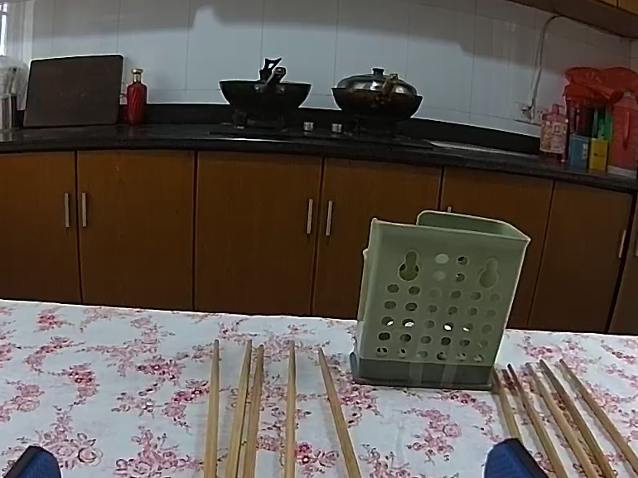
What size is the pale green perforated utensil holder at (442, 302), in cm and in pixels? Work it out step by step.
Physical size ≈ 15.4 cm
Edge pixels: (427, 386), (451, 213)
Apparent size = √((451 - 427)² + (386 - 213)²) = 175 px
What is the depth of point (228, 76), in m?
1.902
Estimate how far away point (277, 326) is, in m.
0.527
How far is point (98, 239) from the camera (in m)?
1.544
